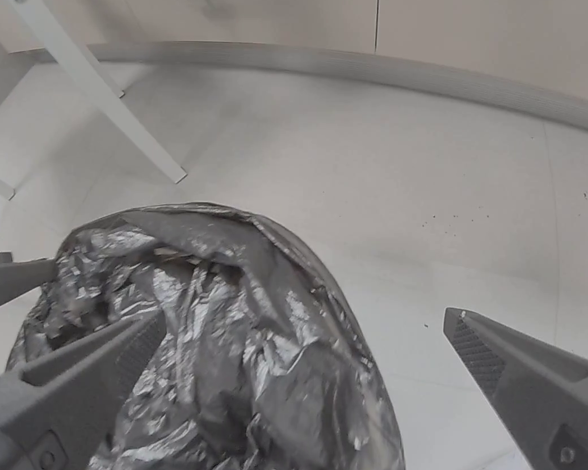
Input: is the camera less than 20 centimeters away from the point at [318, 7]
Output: No
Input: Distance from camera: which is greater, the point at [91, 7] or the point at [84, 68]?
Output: The point at [91, 7]
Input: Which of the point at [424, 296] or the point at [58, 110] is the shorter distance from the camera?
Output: The point at [424, 296]
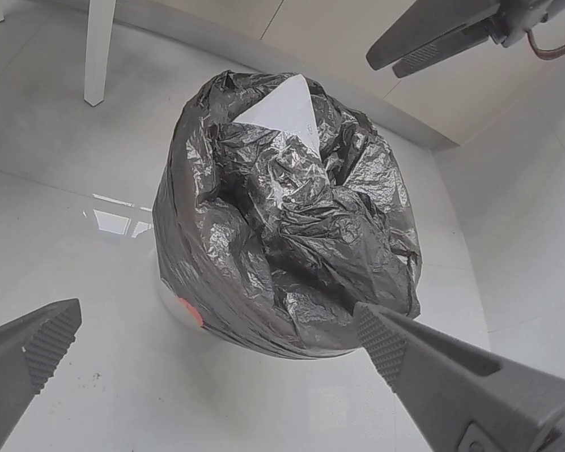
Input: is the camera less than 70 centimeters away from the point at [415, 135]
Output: No
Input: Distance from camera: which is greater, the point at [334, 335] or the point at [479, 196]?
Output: The point at [479, 196]
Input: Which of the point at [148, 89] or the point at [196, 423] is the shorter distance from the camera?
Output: The point at [196, 423]
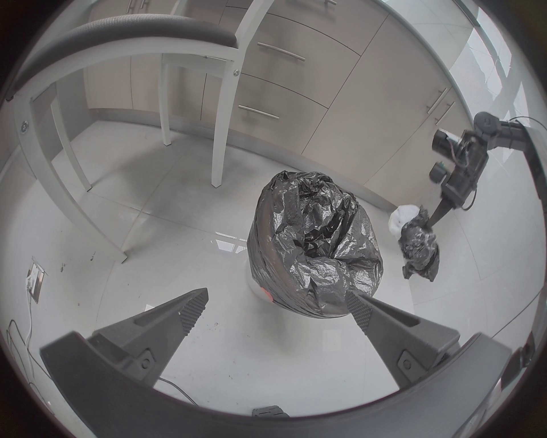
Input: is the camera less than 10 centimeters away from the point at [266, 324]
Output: No
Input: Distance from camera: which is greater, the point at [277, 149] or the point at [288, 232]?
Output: The point at [277, 149]
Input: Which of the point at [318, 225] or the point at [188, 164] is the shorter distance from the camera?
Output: The point at [318, 225]
